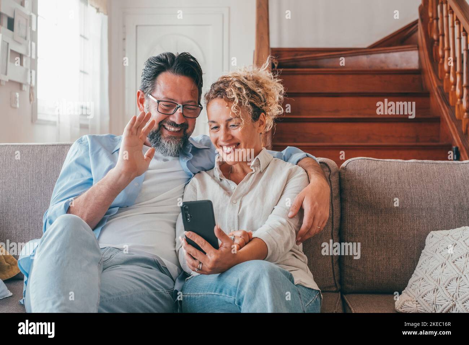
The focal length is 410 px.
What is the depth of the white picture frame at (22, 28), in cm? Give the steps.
Edge pixels: (21, 10), (21, 43)
True size: about 22.3 cm
Size in the image = 43 - 10 = 33 px
Depth = focal length * true size / size in the image = 410 * 22.3 / 33 = 277.1 cm
